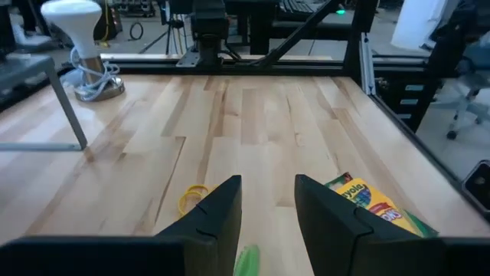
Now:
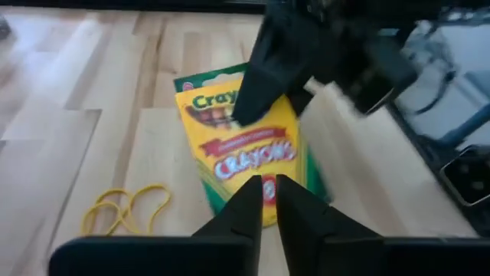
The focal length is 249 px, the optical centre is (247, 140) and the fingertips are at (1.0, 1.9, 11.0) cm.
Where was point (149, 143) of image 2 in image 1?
[220, 158]
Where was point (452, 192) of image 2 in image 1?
[474, 203]
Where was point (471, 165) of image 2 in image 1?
[485, 177]
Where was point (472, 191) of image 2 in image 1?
[489, 198]
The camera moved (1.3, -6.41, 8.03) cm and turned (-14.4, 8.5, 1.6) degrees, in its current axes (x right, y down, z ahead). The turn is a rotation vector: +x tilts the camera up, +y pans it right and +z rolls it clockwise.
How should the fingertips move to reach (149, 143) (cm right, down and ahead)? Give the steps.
Match in image 1: (220, 158)
Lens distortion: small
Without the rotation = (220, 158) rotated by (14.4, -8.5, -1.6) degrees = (181, 96)
Shift in y = 96 − 143 = -47 px
Pixels from centre = 96 − 140 = -44 px
Depth = (focal length × move down − pixels from centre × move ahead) ÷ shift = (249 × (-6.41) − (-44) × 8.03) ÷ (-47) = (-1596.09 − (-353.32)) ÷ (-47) = -1242.77 ÷ (-47) = 26.4 cm
Right of the camera = (x − centre x) × depth ÷ focal length = (149 − 247) × 26.4 ÷ 249 = -10.4 cm
Down from the camera = (y − centre y) × depth ÷ focal length = (143 − 140) × 26.4 ÷ 249 = 0.3 cm
Offset = (right, down, depth) − fingertips = (-10.4, 0.3, 26.4) − (1.0, 1.9, 11.0) = (-11.4, -1.6, 15.4) cm
Between the fingers? no
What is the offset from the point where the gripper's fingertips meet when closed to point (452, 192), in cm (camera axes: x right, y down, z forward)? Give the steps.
Match in image 1: (474, 203)
Lens distortion: small
Without the rotation = (474, 203) rotated by (14.4, -8.5, -1.6) degrees = (410, 131)
Shift in y = 131 − 192 = -61 px
Pixels from centre = 131 − 140 = -9 px
Depth = (focal length × move down − pixels from centre × move ahead) ÷ shift = (249 × (-6.41) − (-9) × 8.03) ÷ (-61) = (-1596.09 − (-72.27)) ÷ (-61) = -1523.82 ÷ (-61) = 25.0 cm
Right of the camera ≈ 20.9 cm
Down from the camera ≈ 5.3 cm
Offset = (right, down, depth) − fingertips = (20.9, 5.3, 25.0) − (1.0, 1.9, 11.0) = (19.9, 3.4, 14.0) cm
Between the fingers? no
